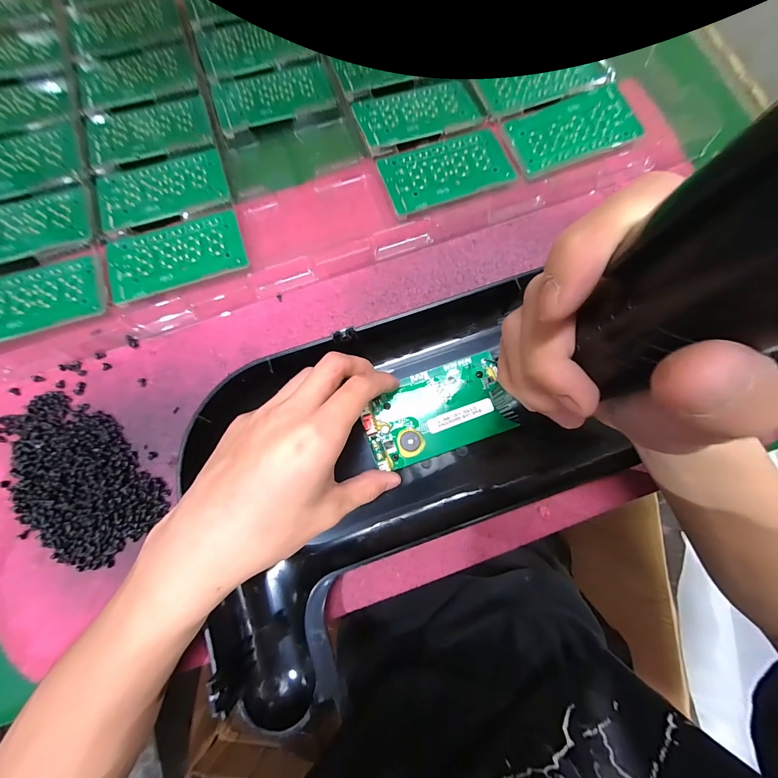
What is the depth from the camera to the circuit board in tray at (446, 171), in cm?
28.0
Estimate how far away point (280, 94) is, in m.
0.30
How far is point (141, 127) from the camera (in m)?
0.30
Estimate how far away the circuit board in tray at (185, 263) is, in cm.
26.4
